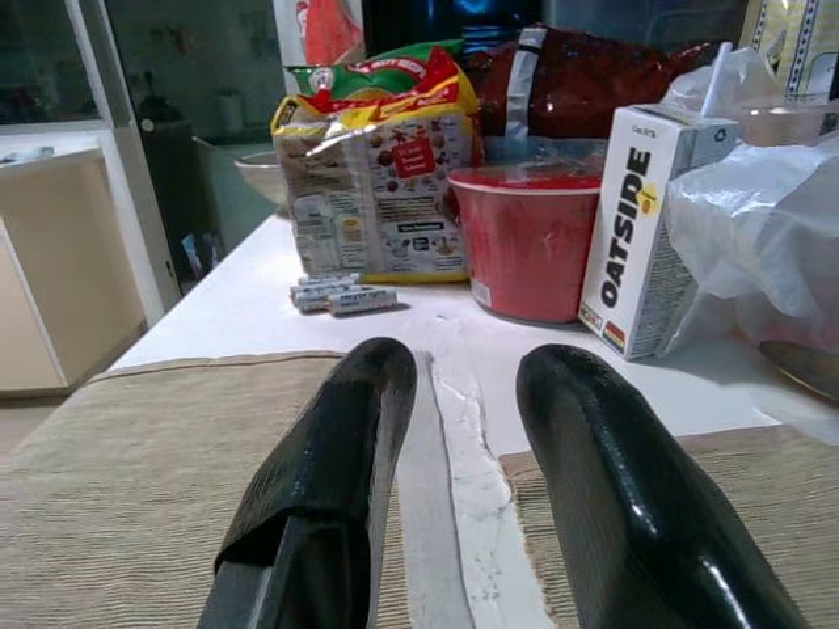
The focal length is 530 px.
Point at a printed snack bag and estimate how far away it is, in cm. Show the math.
Position in the image: (365, 164)
Endpoints: (290, 199), (478, 157)
Span in the image = sqrt((478 - 290)**2 + (199 - 157)**2) = 193 px
Physical span ~ 14.7 cm
Distance from the camera = focal length * physical span / span in the image = 530 * 14.7 / 193 = 40.4 cm
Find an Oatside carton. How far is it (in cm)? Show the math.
Position in the image: (636, 285)
Endpoints: (626, 356), (679, 110)
Span in the image = sqrt((679 - 626)**2 + (356 - 110)**2) = 252 px
Physical span ~ 12.5 cm
Distance from the camera = focal length * physical span / span in the image = 530 * 12.5 / 252 = 26.3 cm
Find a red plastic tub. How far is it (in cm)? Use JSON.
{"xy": [526, 212], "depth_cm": 29.9}
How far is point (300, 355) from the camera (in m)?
0.307
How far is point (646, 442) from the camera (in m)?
0.067
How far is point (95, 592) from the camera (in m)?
0.164
